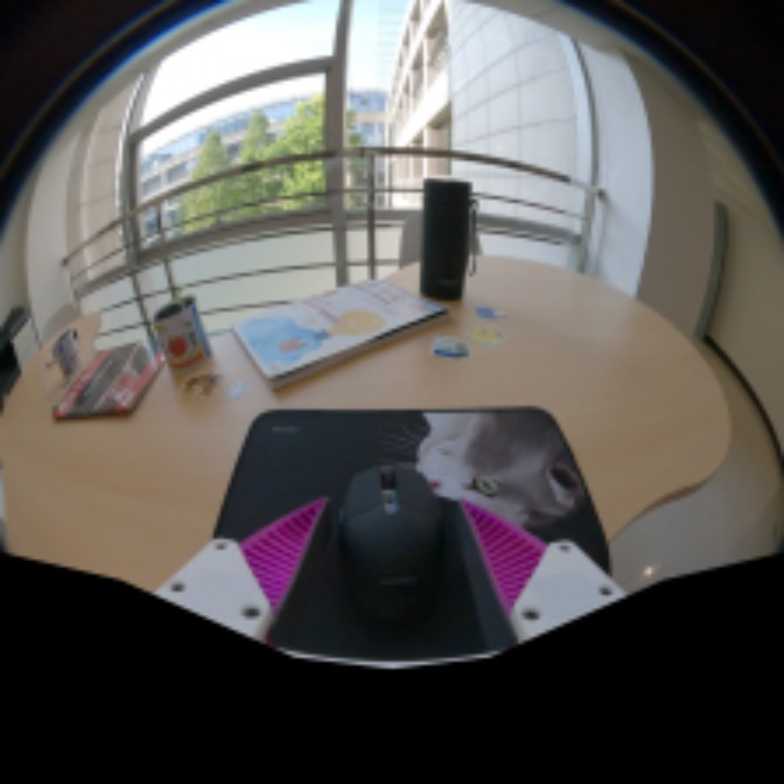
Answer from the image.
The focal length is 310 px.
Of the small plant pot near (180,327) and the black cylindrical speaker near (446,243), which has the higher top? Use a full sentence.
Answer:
Of the small plant pot near (180,327) and the black cylindrical speaker near (446,243), the black cylindrical speaker is taller.
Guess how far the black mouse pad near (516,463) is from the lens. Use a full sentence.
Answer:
The z-distance from the camera to the black mouse pad near (516,463) is 0.236 meters.
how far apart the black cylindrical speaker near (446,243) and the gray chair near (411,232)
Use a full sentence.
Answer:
Measured in 3D, the distance from the black cylindrical speaker near (446,243) to the gray chair near (411,232) is 0.739 meters.
